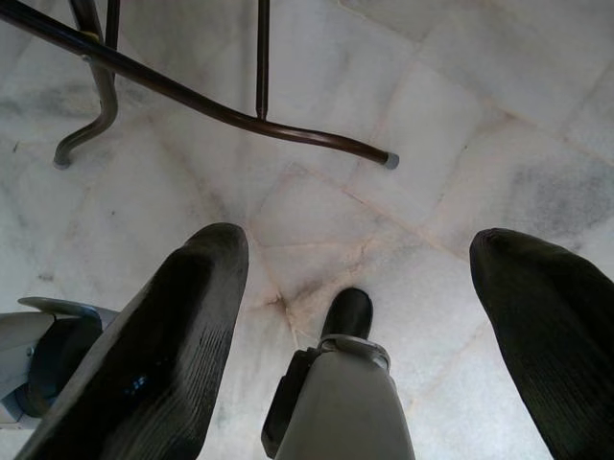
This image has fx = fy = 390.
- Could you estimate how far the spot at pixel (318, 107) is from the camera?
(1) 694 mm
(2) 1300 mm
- 1
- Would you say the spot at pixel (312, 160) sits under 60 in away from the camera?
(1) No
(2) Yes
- 2
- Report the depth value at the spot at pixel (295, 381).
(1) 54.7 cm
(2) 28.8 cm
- 2
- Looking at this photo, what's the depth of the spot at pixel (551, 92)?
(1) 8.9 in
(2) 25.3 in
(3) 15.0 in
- 2
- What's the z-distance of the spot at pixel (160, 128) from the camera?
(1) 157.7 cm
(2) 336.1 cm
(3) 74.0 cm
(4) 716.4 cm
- 3
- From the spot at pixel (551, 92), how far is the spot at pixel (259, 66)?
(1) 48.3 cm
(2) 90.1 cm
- 1
